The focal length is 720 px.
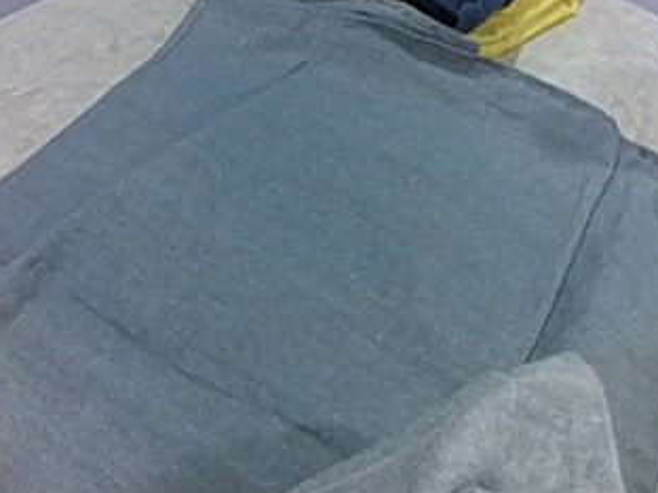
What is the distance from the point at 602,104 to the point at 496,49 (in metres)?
0.093

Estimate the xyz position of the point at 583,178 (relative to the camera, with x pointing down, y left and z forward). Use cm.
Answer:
(-4.5, -16.4, 44.2)

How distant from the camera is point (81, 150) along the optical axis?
0.441 metres

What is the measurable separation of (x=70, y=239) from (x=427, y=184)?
0.209 metres

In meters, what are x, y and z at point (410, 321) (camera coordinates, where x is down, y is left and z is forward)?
(0.037, -0.040, 0.352)

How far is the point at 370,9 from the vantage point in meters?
0.499

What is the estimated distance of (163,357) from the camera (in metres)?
0.330

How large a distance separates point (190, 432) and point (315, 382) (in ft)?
0.200

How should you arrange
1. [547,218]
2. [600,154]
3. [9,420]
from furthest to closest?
[600,154]
[547,218]
[9,420]

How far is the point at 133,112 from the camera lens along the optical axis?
47.1cm

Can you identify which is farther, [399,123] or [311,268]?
[399,123]

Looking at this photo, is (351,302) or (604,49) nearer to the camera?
(351,302)

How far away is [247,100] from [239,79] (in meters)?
0.027

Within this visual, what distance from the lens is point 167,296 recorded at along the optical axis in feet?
1.165

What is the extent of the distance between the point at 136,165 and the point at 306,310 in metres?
0.159

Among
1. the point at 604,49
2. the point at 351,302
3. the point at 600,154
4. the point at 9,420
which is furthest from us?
the point at 604,49

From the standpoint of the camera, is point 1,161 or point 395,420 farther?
point 1,161

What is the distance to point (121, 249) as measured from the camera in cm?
37.5

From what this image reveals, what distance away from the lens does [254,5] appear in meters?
0.530

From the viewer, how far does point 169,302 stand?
351 millimetres

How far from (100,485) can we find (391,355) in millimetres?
146

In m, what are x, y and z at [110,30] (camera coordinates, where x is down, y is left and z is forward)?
(-0.175, 0.178, 0.549)

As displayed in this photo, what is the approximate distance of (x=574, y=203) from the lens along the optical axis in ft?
1.388
